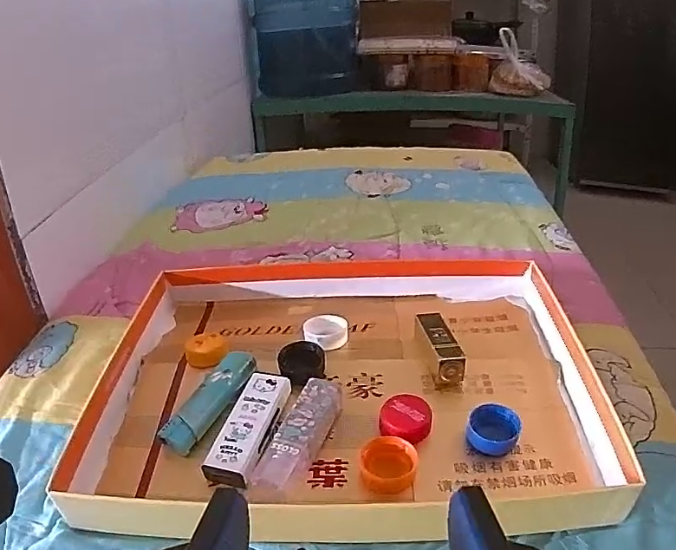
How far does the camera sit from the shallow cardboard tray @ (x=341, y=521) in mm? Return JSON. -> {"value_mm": 218}
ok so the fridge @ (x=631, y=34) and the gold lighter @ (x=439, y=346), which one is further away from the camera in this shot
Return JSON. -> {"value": "fridge"}
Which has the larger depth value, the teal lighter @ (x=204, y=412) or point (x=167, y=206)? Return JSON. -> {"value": "point (x=167, y=206)"}
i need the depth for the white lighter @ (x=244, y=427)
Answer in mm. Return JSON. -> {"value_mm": 283}
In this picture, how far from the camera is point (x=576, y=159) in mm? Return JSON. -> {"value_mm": 2139}
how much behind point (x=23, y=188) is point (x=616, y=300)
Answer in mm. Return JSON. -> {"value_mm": 974}
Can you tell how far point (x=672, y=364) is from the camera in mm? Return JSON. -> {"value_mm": 1115}
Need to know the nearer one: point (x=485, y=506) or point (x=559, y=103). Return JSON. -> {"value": "point (x=485, y=506)"}
